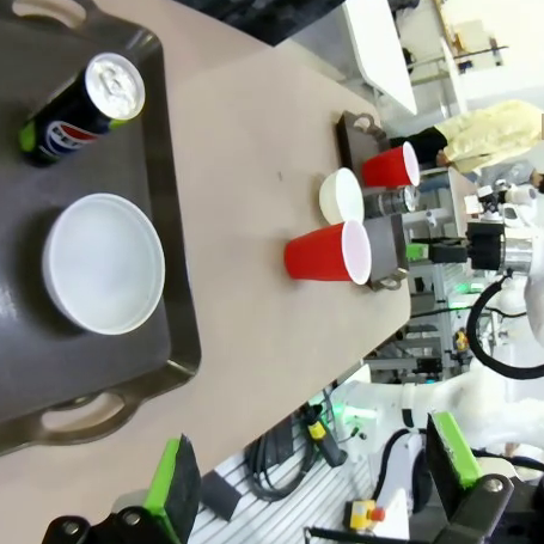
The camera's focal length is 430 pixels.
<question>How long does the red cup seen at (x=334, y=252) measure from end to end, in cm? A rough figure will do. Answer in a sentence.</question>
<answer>Measured along its longest side, the red cup seen at (x=334, y=252) is about 13 cm.</answer>
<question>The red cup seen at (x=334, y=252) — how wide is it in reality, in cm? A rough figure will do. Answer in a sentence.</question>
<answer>The physical width of the red cup seen at (x=334, y=252) comes out to 8 cm.</answer>
